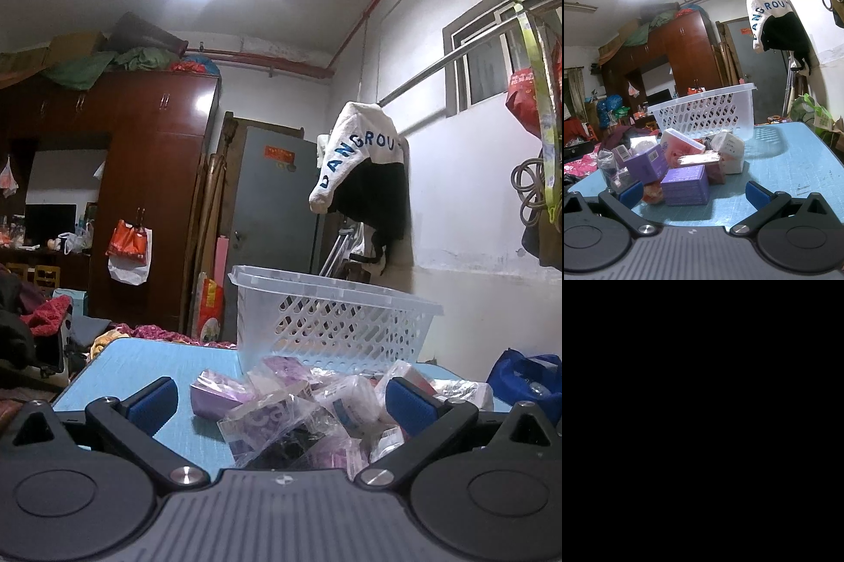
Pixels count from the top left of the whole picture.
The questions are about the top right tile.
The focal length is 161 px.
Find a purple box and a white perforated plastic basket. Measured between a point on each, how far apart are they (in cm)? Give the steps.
Purple box: at (686, 187), depth ≈ 18.8 cm
White perforated plastic basket: at (707, 112), depth ≈ 36.2 cm
Difference in the image plane ≈ 13.1 cm
Depth difference = 36.2 − 18.8 = 17.4 cm
Straight-line distance = √(difference in the image plane² + depth difference²) = √(13.1² + 17.4²) = 21.8 cm
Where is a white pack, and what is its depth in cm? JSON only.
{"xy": [729, 150], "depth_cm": 21.6}
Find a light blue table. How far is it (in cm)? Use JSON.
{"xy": [793, 163], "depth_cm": 22.3}
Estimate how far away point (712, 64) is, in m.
2.303
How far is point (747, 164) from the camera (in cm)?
26.5
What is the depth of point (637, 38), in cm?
250.8
